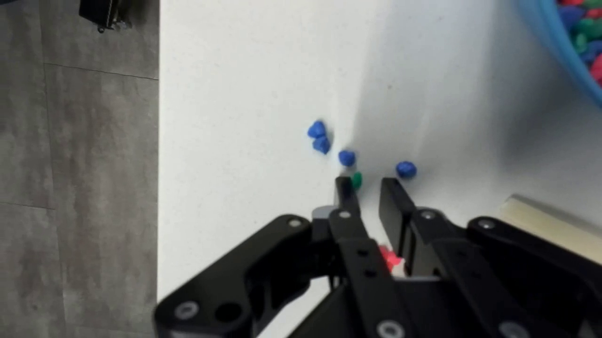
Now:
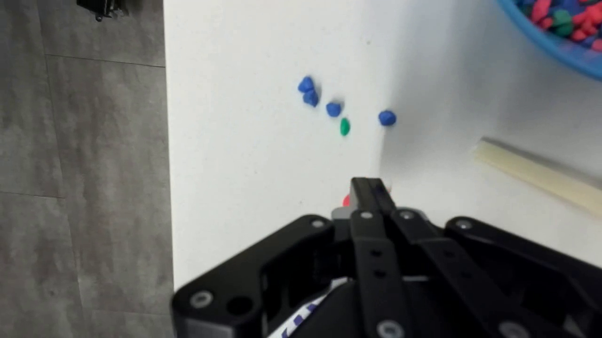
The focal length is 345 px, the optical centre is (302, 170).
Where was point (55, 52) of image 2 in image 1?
[54, 61]
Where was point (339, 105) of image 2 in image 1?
[354, 153]
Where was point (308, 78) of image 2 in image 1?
[320, 122]
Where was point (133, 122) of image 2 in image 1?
[130, 135]
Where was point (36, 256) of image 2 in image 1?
[21, 268]
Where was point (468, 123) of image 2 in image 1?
[497, 179]
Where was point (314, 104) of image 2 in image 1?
[325, 151]
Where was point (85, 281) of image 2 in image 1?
[71, 296]
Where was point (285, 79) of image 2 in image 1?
[293, 122]
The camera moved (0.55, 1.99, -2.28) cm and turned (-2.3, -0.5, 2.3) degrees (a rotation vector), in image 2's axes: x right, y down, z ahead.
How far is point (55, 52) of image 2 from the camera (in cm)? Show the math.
In image 1: (54, 61)
Lens distortion: small
With the camera's turn undone = (54, 61) rotated by (2.3, 0.5, -2.3) degrees = (51, 56)
Shift in x = 51 − 55 = -4 px, too small to triangulate
Depth ≈ 99.5 cm
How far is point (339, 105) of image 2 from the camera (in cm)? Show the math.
In image 1: (354, 153)
Lens distortion: small
With the camera's turn undone = (354, 153) rotated by (2.3, 0.5, -2.3) degrees = (356, 137)
Shift in y = 137 − 105 = 32 px
Pixels from centre = 137 − 170 = -33 px
Depth = (focal length × move down − pixels from centre × move ahead) ÷ shift = (345 × 1.99 − (-33) × (-2.28)) ÷ 32 = (686.55 − 75.24) ÷ 32 = 611.31 ÷ 32 = 19.1 cm
